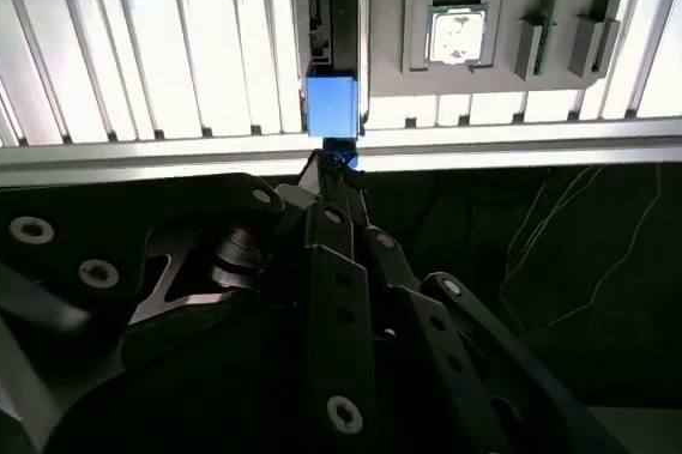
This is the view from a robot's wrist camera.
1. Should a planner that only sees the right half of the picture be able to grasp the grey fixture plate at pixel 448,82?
yes
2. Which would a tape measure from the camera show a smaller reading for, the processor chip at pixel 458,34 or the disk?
the disk
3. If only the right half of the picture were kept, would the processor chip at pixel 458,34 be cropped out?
no
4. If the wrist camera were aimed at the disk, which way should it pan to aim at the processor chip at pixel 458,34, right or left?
right
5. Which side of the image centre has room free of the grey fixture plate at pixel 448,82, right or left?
left
